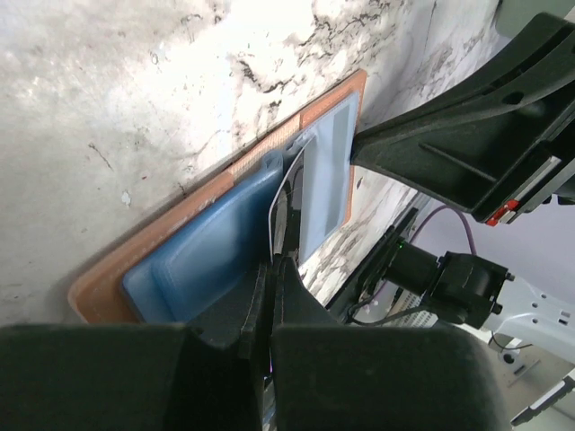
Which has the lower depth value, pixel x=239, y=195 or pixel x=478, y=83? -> Pixel x=239, y=195
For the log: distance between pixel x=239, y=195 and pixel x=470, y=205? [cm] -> 15.0 centimetres
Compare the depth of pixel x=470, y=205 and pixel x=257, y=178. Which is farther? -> Pixel x=470, y=205
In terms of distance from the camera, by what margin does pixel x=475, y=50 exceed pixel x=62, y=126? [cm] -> 34.1 centimetres
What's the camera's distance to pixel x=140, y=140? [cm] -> 8.8 centimetres
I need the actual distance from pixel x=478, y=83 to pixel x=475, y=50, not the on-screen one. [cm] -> 28.7 centimetres
